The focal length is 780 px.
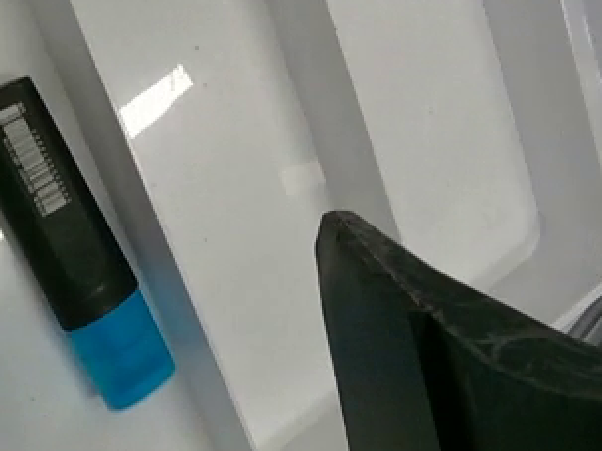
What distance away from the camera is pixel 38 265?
22.1cm

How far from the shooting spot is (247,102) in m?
0.270

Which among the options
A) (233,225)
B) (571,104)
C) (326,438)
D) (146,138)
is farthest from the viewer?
(571,104)

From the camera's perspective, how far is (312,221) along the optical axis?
29.5cm

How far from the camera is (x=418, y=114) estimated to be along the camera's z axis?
0.320 meters

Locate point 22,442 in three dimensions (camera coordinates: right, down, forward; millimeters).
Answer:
(-86, 67, 239)

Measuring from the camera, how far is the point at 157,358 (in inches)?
9.68

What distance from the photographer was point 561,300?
0.339m

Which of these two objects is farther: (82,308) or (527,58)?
(527,58)

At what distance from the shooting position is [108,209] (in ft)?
0.794

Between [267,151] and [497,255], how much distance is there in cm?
13.2

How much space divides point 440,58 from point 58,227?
0.177 metres

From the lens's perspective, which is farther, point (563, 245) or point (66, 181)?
point (563, 245)

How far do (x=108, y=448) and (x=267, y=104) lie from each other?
0.128 metres

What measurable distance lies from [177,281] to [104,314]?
0.024 metres

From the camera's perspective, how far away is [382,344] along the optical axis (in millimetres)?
112

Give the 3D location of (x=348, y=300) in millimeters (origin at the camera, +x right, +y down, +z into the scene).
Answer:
(7, 12, 130)

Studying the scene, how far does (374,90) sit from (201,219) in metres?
0.088

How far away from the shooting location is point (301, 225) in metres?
0.292

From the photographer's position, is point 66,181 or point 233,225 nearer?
point 66,181

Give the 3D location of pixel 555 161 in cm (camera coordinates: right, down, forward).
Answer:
(10.6, -2.8, 35.2)

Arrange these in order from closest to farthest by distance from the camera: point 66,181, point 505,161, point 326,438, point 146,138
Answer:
point 66,181 → point 146,138 → point 326,438 → point 505,161
